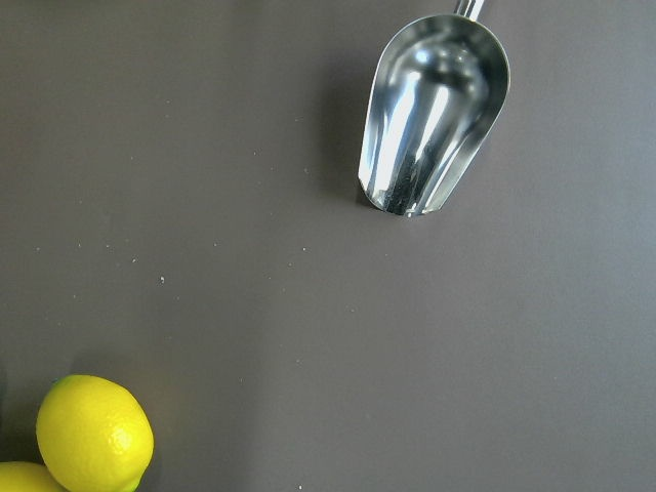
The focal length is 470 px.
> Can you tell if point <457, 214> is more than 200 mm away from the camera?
Yep
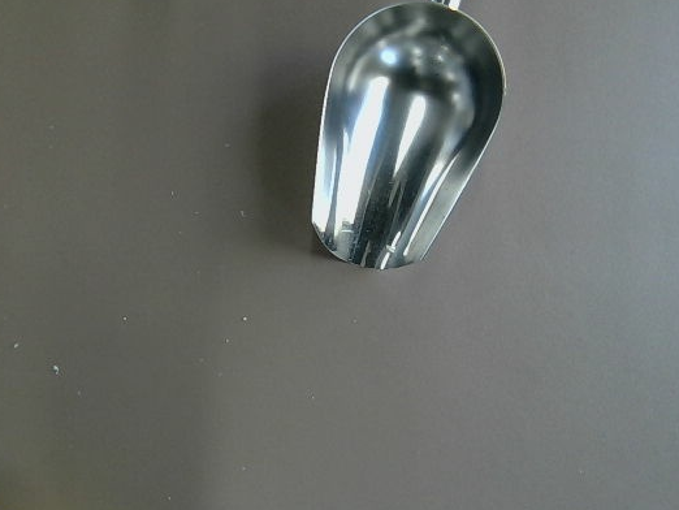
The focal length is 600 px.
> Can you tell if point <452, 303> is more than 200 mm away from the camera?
Yep
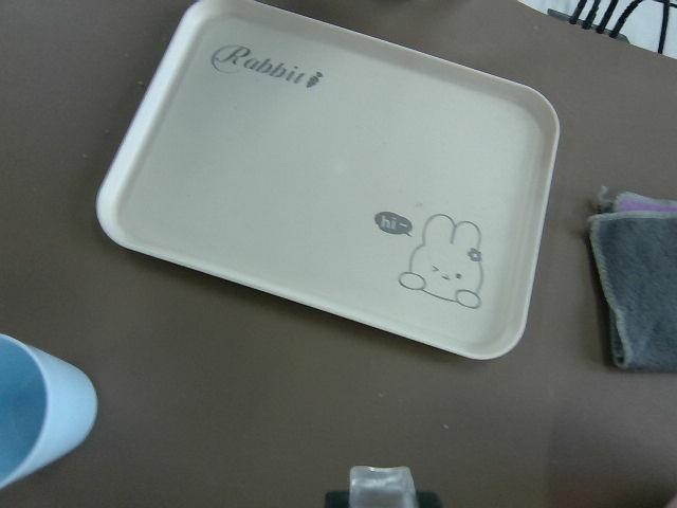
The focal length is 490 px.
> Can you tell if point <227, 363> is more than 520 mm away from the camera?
Nope
